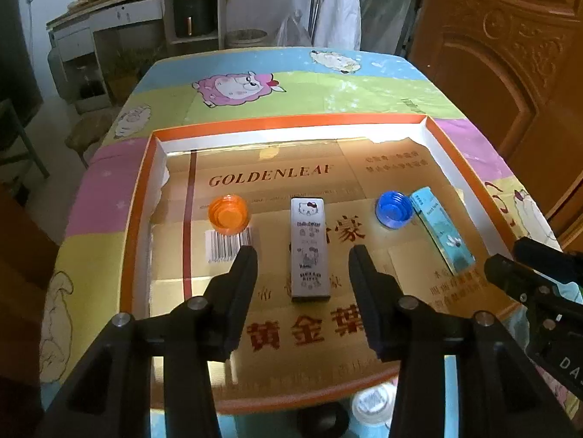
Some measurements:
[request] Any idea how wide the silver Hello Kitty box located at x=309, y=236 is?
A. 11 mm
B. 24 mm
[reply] B. 24 mm
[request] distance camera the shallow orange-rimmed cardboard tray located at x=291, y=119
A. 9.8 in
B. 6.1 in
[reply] A. 9.8 in
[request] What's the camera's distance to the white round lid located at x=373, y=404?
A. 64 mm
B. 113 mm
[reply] B. 113 mm
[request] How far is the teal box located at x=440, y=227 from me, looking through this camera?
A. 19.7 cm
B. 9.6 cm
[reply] A. 19.7 cm
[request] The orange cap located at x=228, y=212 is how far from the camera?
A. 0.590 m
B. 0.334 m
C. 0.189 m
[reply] C. 0.189 m
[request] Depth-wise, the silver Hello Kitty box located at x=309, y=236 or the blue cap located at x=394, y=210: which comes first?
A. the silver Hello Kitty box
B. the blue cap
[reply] A. the silver Hello Kitty box
